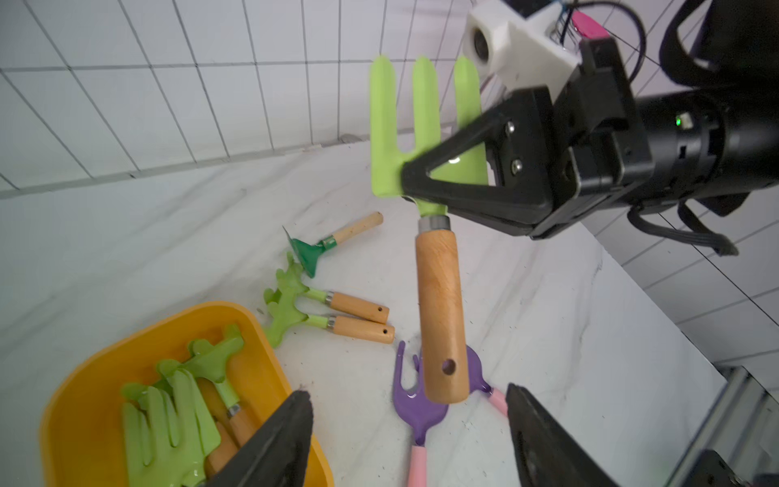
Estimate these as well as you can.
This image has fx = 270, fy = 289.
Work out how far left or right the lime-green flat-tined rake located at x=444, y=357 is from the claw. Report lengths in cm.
Right 1.9 cm.
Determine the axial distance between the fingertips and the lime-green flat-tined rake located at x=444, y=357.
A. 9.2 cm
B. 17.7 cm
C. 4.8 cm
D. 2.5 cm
D
